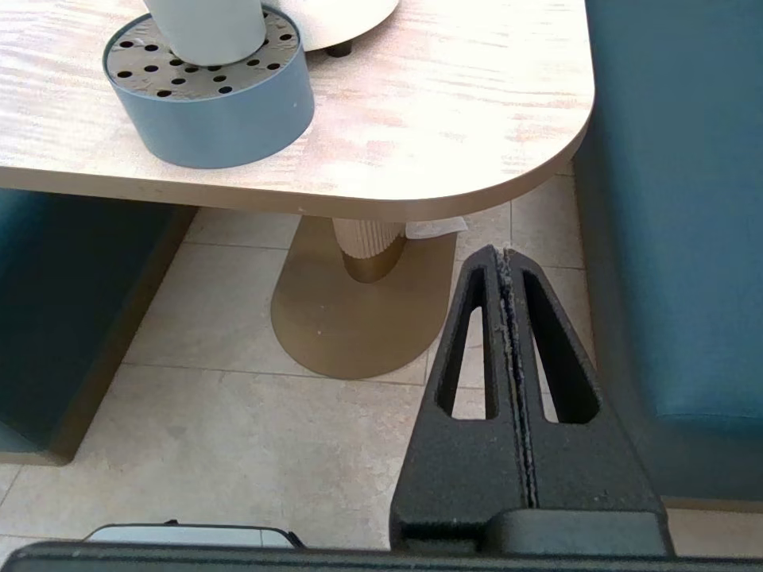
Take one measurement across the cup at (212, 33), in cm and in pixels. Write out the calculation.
True size ~ 5.9 cm
Opposite edges: (162, 33), (266, 33)
Size in pixels = 266 - 162 = 104 px
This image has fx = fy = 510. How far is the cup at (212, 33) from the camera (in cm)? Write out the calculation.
Depth = focal length * true size / size in pixels = 510 * 5.9 / 104 = 28.9 cm
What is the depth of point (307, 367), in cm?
103.0
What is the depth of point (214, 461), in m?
0.921
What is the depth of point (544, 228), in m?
1.299
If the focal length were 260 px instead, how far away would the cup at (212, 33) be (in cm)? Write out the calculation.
Depth = focal length * true size / size in pixels = 260 * 5.9 / 104 = 14.8 cm
